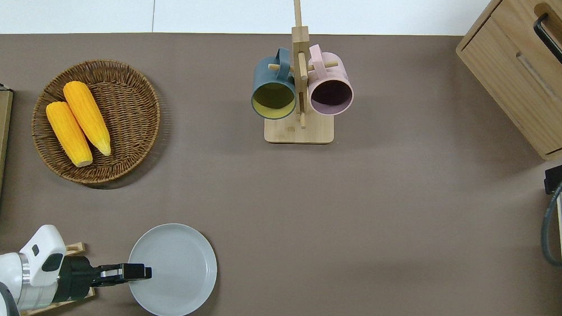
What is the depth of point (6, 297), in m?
0.514
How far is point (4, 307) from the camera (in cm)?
50.2
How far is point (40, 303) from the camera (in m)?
0.586
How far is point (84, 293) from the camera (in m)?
0.640
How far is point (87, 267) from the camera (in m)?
0.643
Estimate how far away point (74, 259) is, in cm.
64.1
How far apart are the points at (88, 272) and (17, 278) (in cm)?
10.0
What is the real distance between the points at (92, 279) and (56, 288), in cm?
5.0
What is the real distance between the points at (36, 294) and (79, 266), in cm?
7.3
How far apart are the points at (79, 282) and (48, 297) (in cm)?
4.5
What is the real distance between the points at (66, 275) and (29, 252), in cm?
6.2
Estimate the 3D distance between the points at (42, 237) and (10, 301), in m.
0.104
